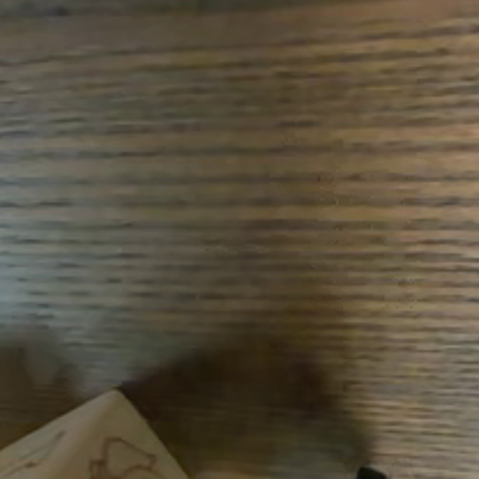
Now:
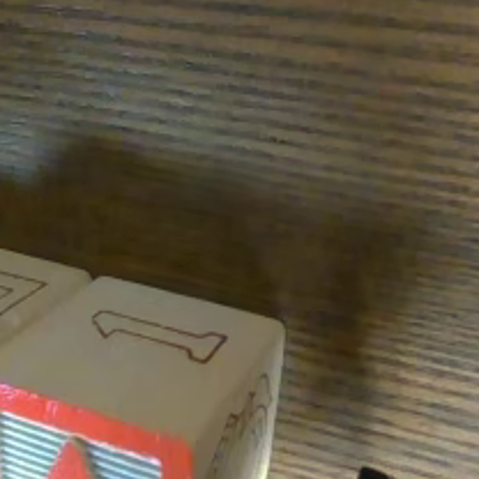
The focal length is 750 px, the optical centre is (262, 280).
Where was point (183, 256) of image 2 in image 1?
out of view
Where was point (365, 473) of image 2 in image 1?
on the gripper
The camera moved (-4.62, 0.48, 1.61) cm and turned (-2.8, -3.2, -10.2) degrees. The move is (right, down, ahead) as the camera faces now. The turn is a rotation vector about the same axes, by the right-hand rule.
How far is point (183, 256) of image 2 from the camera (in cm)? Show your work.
In image 1: out of view, so can't triangulate
Estimated depth ≈ 10.6 cm
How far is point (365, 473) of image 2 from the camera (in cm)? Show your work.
In image 1: it moves with the camera, so can't triangulate
Estimated depth ≈ 9.6 cm
